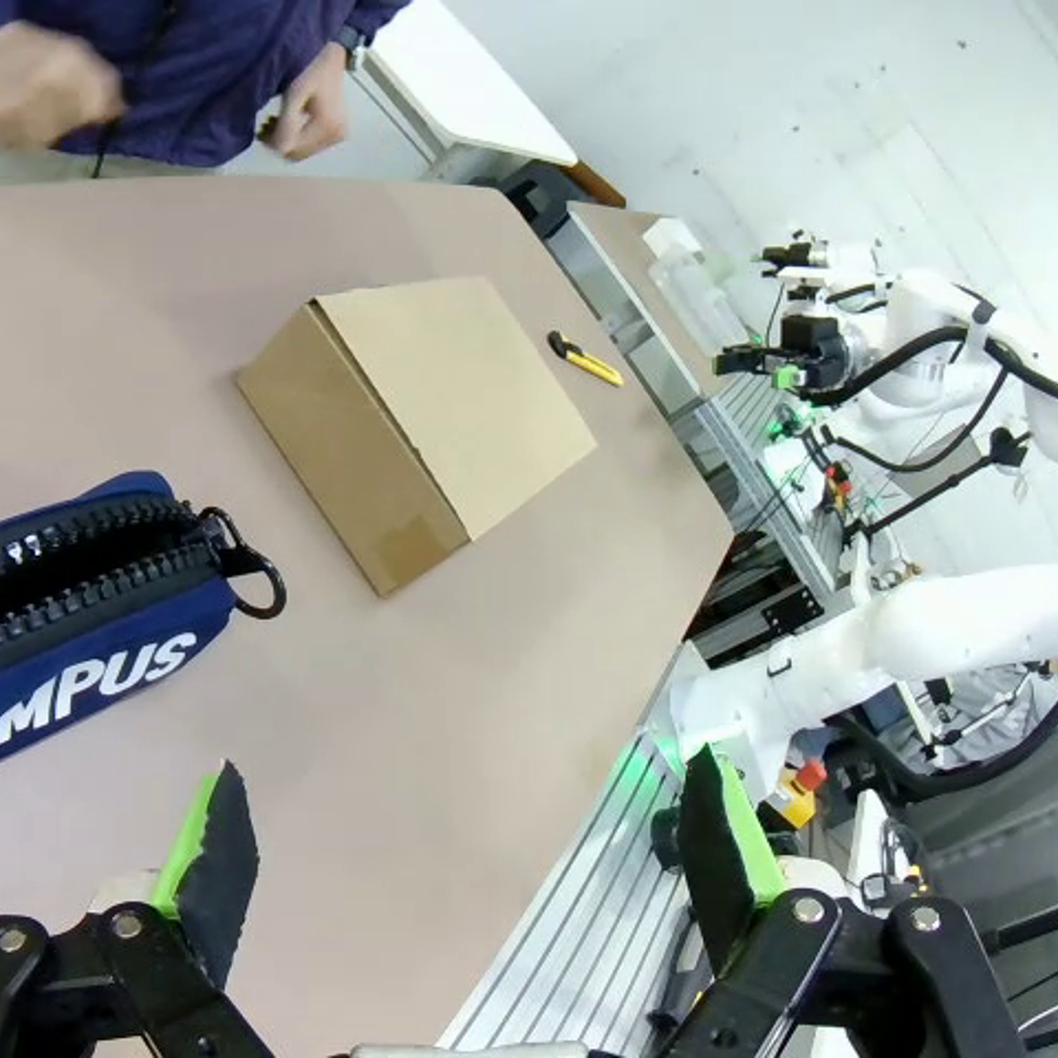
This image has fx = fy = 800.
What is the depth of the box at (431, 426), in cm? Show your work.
Physical span ≈ 18.3 cm
Edges: (341, 293), (497, 523)
Span in pixels = √((497 - 341)² + (523 - 293)²) = 278 px
Depth = focal length · physical span / span in pixels = 800 · 18.3 / 278 = 52.7 cm
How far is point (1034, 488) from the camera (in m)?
2.645
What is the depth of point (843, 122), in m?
2.552
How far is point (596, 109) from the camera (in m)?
3.023
